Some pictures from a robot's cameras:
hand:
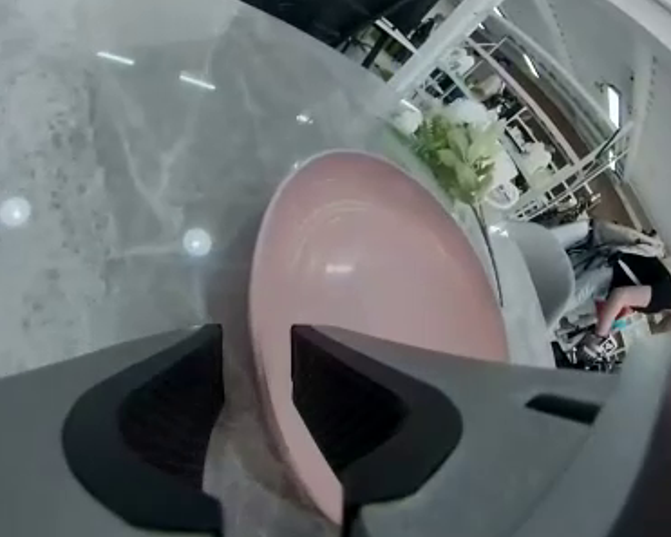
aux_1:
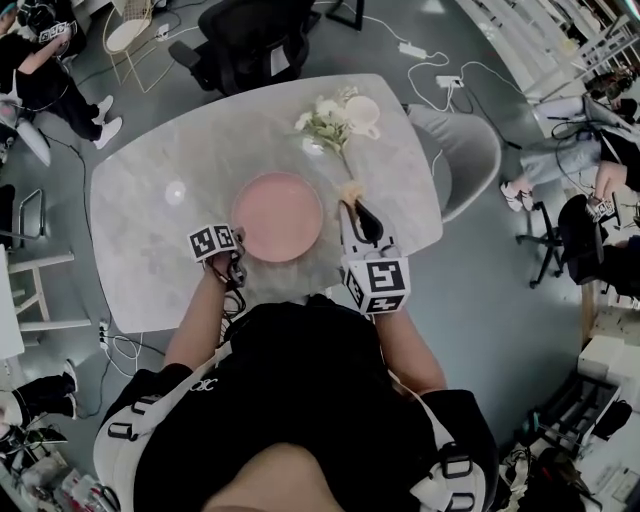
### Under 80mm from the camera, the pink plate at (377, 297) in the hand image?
No

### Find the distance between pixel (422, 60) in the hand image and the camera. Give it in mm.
2706

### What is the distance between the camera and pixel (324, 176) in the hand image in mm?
177

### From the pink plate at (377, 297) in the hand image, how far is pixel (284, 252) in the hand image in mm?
83

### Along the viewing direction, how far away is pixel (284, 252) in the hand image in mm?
159

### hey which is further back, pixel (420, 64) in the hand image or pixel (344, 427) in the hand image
pixel (420, 64) in the hand image

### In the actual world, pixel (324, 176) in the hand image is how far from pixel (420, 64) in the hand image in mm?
3631

